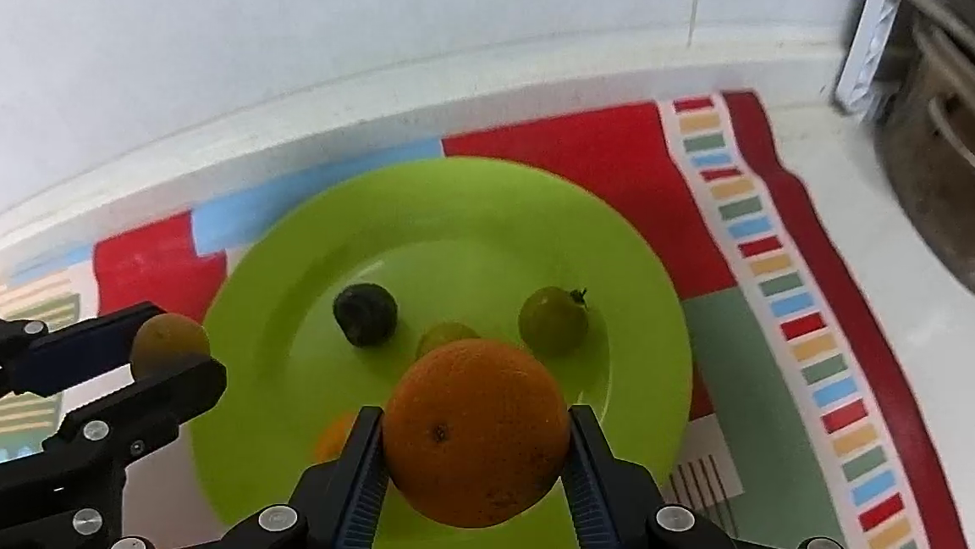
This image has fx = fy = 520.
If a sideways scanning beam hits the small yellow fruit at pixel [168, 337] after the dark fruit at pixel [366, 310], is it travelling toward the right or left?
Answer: left
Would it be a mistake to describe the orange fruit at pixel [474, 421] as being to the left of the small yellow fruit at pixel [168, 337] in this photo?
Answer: yes
